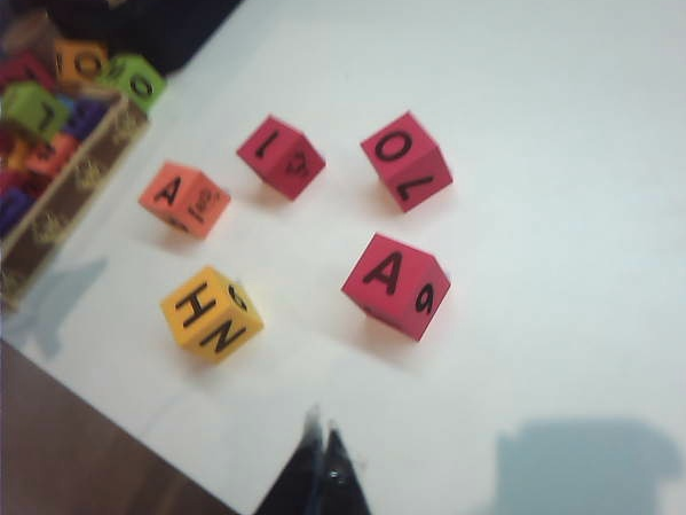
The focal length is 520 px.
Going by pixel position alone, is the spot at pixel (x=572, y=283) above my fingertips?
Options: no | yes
yes
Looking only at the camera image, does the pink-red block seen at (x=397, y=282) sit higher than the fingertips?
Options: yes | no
yes
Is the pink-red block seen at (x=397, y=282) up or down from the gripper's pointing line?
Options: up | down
down
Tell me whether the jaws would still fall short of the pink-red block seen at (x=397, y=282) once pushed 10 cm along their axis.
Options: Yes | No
Yes
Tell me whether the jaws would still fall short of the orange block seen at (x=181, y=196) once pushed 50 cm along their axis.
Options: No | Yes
No
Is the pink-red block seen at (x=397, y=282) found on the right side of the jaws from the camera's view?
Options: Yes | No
Yes
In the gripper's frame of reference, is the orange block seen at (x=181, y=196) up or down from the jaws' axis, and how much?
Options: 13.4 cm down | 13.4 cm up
13.4 cm down
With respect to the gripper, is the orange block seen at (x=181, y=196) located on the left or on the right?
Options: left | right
left
